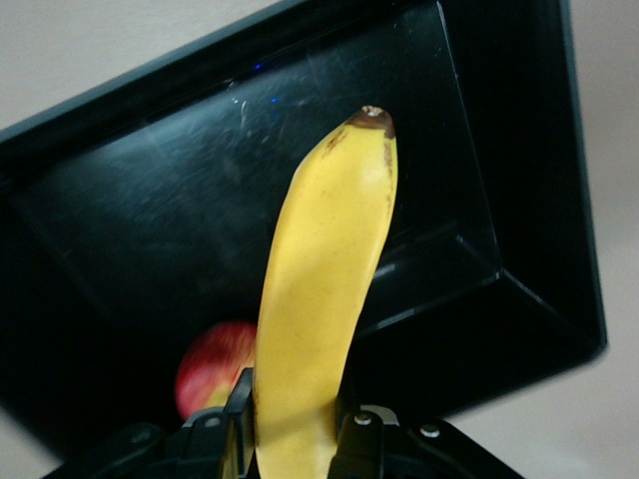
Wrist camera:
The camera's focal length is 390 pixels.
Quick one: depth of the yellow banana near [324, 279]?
12.1 centimeters.
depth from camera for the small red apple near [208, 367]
25.8 centimeters.
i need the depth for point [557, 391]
38.1 centimeters.
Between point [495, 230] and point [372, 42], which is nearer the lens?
Point [372, 42].
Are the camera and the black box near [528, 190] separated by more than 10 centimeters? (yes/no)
Yes.
